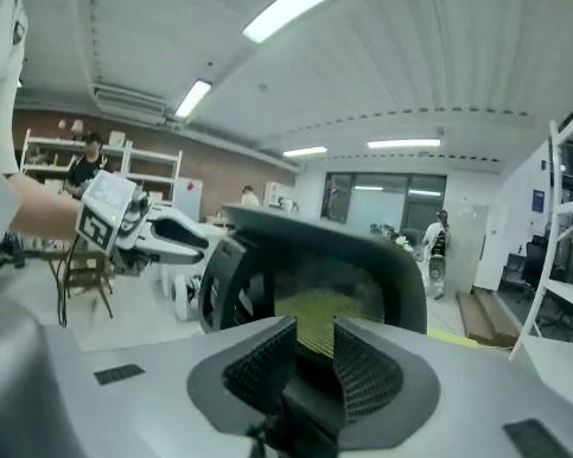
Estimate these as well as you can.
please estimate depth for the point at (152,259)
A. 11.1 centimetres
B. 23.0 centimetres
B.

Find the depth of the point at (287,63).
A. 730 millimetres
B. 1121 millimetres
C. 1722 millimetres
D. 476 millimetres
C.

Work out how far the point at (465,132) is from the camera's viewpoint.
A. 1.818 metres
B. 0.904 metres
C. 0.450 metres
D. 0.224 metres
A.

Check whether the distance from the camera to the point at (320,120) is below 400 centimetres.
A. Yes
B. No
A.

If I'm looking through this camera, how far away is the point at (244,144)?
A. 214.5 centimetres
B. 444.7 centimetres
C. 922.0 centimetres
B.

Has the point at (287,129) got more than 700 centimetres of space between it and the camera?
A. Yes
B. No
B.

